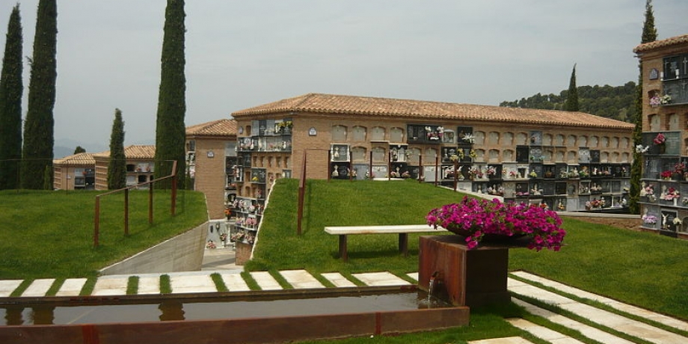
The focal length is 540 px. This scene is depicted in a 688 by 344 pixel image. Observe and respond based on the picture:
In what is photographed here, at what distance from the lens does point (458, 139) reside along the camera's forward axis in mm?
31016

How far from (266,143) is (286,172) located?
8.39 feet

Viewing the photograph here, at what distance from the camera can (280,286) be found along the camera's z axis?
871cm

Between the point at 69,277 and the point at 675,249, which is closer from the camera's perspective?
the point at 69,277

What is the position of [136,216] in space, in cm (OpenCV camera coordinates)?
(-554, 119, 1451)

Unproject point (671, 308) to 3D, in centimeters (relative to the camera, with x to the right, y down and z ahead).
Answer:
(490, 204, 813)

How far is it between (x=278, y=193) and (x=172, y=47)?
55.5 feet

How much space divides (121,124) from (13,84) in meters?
9.78

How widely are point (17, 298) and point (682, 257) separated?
12.3 m

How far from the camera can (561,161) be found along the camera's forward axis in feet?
115

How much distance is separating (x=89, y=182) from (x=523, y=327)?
4787 cm

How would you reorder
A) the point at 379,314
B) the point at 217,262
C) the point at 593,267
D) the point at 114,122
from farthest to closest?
the point at 114,122 → the point at 217,262 → the point at 593,267 → the point at 379,314

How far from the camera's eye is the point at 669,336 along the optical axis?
6738 mm

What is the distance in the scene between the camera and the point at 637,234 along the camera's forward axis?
1430cm

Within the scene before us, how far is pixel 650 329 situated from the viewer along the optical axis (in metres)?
7.06

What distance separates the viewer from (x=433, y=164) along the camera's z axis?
30.3m

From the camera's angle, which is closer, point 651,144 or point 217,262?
point 651,144

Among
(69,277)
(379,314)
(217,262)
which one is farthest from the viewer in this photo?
(217,262)

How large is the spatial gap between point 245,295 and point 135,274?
2700 mm

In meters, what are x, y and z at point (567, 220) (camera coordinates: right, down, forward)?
(6.63, 1.45, 16.08)

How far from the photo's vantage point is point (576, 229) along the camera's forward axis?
14.8 m

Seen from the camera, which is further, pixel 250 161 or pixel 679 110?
pixel 250 161

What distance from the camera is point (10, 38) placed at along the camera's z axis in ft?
90.7
